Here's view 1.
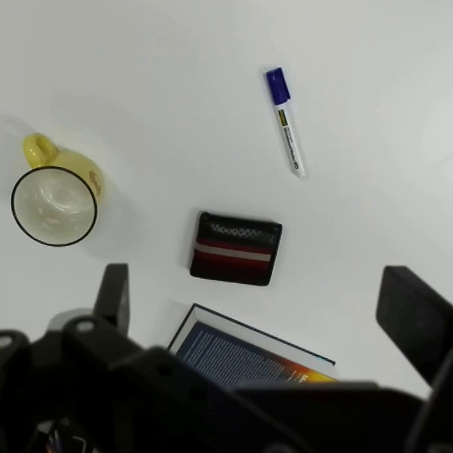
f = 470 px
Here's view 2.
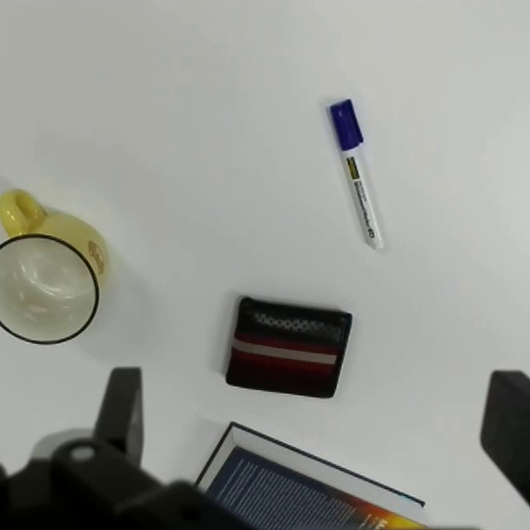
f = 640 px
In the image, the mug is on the left.
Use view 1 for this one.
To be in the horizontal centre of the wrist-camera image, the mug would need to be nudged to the right.
